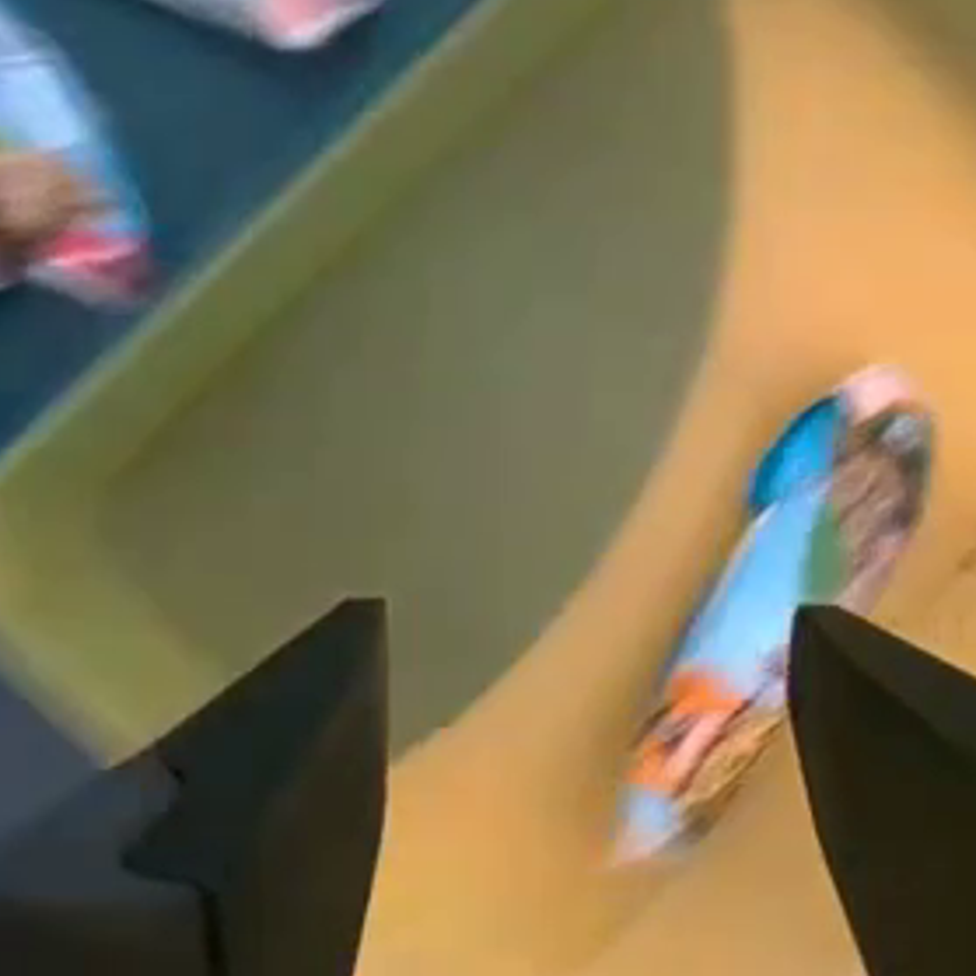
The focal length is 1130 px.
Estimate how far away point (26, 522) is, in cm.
23.1
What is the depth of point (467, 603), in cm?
28.5
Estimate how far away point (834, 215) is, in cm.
30.0
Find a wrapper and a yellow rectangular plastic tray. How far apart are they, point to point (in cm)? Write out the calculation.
Wrapper: pixel (837, 494), depth ≈ 27.6 cm
Yellow rectangular plastic tray: pixel (844, 124), depth ≈ 30.1 cm
Difference in the image plane ≈ 9.9 cm
Depth difference = 30.1 - 27.6 = 2.5 cm
Distance = sqrt(difference in the image plane^2 + depth difference^2) = sqrt(9.9^2 + 2.5^2) = 10.2 cm
